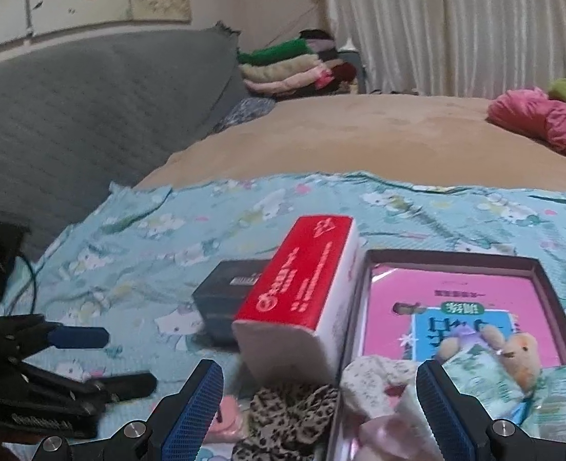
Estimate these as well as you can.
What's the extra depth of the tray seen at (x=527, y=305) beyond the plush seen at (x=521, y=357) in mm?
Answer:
83 millimeters.
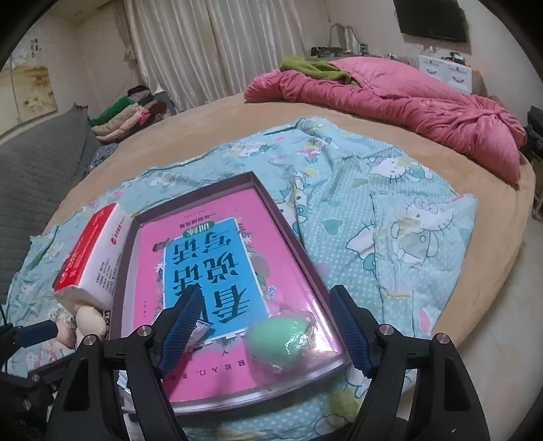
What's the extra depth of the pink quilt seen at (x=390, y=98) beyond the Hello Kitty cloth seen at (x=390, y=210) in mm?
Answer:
209 millimeters.
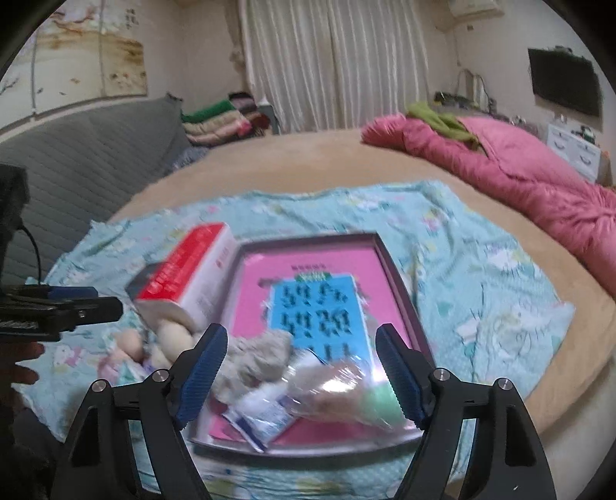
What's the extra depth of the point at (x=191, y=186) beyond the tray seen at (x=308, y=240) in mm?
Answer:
444 millimeters.
